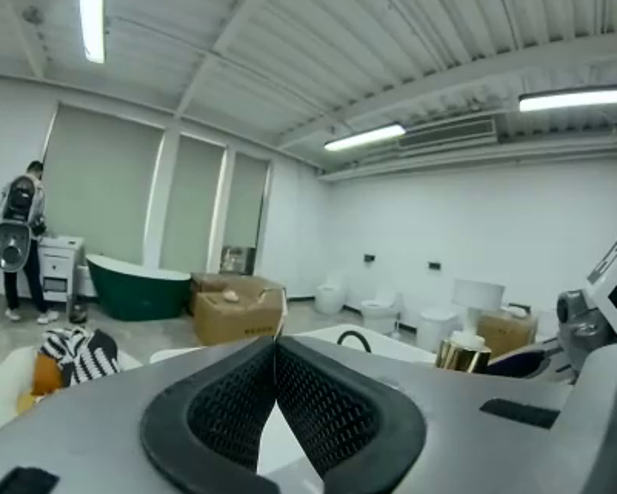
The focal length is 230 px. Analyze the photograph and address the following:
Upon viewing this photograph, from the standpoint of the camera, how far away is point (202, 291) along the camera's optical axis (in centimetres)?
239.8

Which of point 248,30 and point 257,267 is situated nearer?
point 248,30

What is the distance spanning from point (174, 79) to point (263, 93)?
1028 millimetres

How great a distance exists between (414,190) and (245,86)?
2.76 metres

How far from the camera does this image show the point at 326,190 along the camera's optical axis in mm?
4539

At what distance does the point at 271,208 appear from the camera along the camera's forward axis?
12.264 feet

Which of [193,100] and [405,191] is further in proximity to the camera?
[405,191]

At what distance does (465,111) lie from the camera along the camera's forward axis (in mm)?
2171

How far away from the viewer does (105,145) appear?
6.670ft

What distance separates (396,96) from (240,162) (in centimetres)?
236.0

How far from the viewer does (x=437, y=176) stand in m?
3.15

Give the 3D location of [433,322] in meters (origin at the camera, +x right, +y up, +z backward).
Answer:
(1.397, -0.846, -2.491)

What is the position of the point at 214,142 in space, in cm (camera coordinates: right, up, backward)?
(-134.2, 153.2, -298.9)

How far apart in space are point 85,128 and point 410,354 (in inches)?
154.50

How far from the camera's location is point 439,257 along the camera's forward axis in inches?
123.28

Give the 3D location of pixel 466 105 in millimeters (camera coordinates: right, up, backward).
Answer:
(1769, 1451, -2065)

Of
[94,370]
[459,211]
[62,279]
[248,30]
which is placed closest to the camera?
[94,370]

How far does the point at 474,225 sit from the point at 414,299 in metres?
1.30

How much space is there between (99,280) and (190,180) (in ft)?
5.76

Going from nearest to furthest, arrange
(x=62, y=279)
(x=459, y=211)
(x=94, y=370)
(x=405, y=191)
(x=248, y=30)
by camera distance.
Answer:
1. (x=94, y=370)
2. (x=248, y=30)
3. (x=62, y=279)
4. (x=459, y=211)
5. (x=405, y=191)

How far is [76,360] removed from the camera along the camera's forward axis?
2.183 ft

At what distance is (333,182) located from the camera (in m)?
4.50
